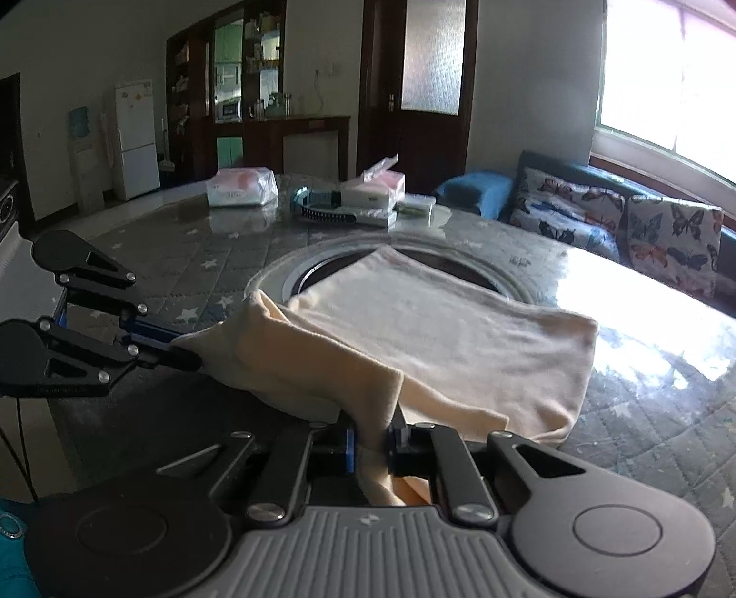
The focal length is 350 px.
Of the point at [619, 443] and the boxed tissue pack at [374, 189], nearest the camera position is the point at [619, 443].
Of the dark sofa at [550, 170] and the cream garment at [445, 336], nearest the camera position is the cream garment.
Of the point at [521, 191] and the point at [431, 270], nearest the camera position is the point at [431, 270].
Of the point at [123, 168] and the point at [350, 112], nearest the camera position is the point at [350, 112].
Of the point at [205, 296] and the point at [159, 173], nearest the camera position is the point at [205, 296].
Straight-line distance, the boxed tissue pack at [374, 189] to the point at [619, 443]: 51.2 centimeters.
